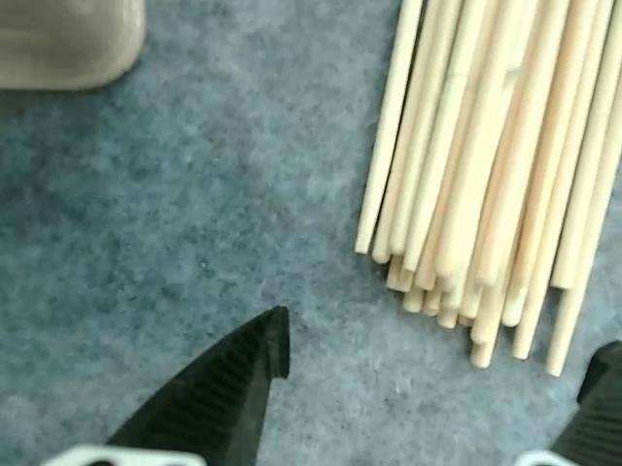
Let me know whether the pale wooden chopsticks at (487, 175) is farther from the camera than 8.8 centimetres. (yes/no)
Yes.
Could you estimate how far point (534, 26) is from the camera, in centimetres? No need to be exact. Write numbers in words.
Twelve centimetres.
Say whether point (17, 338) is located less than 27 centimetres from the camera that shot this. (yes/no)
Yes.
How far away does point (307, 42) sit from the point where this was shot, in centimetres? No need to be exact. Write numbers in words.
Thirteen centimetres.
